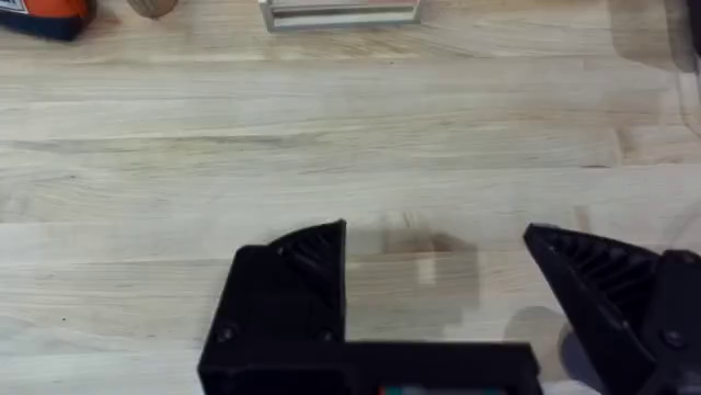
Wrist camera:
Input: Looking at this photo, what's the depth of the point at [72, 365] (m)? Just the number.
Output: 0.412
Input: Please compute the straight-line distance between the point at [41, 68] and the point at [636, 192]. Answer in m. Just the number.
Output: 0.704
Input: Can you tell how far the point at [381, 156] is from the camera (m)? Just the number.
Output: 0.455
